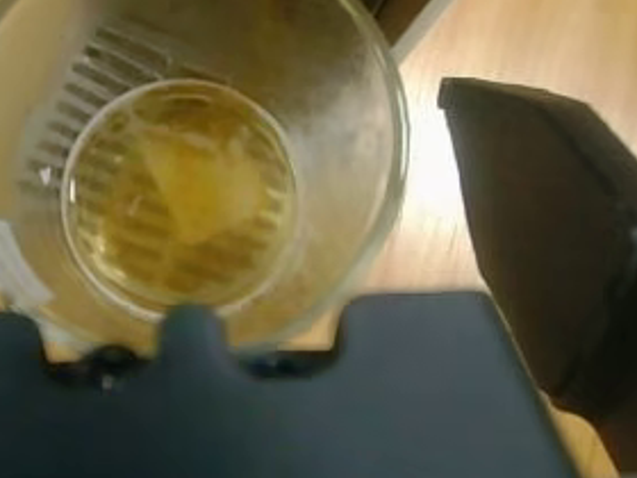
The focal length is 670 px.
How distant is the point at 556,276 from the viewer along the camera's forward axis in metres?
0.097

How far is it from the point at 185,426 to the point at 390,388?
0.051 ft

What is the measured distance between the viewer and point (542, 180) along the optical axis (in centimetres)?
10.0

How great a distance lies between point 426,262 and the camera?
0.219 metres

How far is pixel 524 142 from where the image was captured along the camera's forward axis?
10.4 cm

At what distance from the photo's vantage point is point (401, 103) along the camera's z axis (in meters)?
0.108

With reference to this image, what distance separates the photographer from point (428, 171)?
0.732ft

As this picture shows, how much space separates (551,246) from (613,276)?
13mm

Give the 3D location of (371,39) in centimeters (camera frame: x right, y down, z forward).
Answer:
(0.8, -3.1, 10.7)

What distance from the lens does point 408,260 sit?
0.218 metres

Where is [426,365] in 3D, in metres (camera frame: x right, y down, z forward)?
(0.008, 0.010, 0.056)

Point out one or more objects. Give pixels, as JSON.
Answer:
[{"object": "small clear glass tumbler", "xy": [171, 67]}]

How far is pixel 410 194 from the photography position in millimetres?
221
